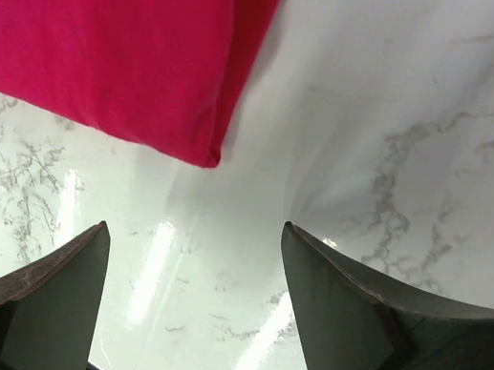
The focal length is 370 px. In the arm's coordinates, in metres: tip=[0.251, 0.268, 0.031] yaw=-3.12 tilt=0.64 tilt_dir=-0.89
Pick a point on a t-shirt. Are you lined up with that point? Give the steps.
T-shirt: at (86, 38)
Spot straight below the gripper: (215, 211)
Error right in the picture ≈ -0.039 m
Error up in the picture ≈ 0.073 m
Picture right, in the arm's axes = (cos(yaw), sin(yaw)) = (cos(-3.12), sin(-3.12)) = (-1.000, -0.022)
Picture up, in the arm's axes = (-sin(yaw), cos(yaw)) = (0.022, -1.000)
Move = error right · picture right + error up · picture up = -0.039 · (-1.000, -0.022) + 0.073 · (0.022, -1.000) = (0.041, -0.072) m
Target = tip + move = (0.251, 0.268) + (0.041, -0.072) = (0.292, 0.196) m
Distance to move = √(0.041² + (-0.072)²) = 0.083 m
Lined up (within 0.02 m)? 0.083 ≥ 0.02, so no
